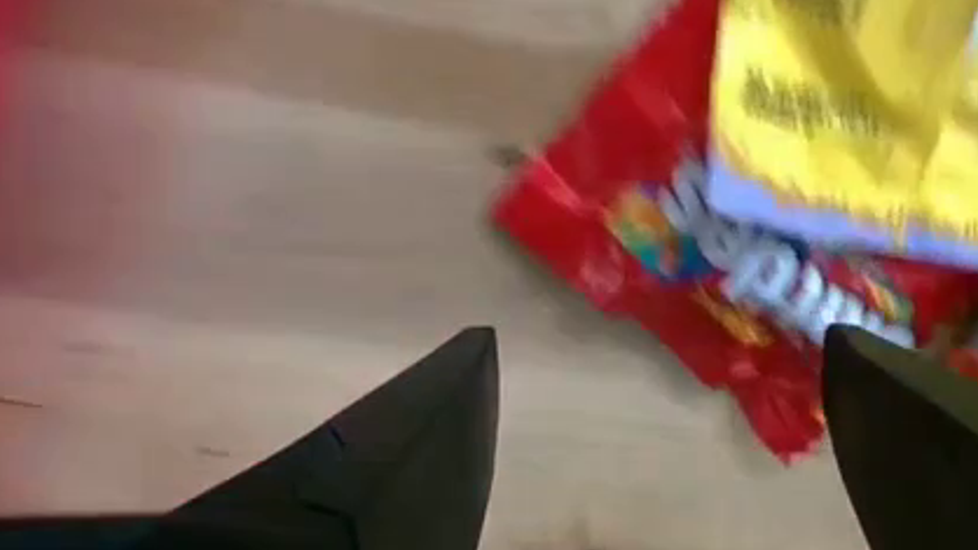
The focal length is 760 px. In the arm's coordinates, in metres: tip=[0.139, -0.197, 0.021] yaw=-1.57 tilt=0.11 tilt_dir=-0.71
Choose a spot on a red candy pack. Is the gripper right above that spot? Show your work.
Red candy pack: pixel (738, 293)
Spot straight below the gripper: (646, 288)
Gap right in the image ≈ 0.015 m
Gap up in the image ≈ 0.000 m
Image right, in the arm's axes = (cos(yaw), sin(yaw)) = (cos(-1.57), sin(-1.57)) = (0.001, -1.000)
Image up, in the arm's axes = (-sin(yaw), cos(yaw)) = (1.000, 0.001)
Move = gap right × image right + gap up × image up = 0.015 × (0.001, -1.000) + 0.000 × (1.000, 0.001) = (0.000, -0.015) m
Goal = tip + move = (0.139, -0.197) + (0.000, -0.015) = (0.139, -0.212) m
Distance to move = √(0.000² + (-0.015)²) = 0.015 m
Lined up (within 0.02 m)? 0.015 < 0.02, so yes
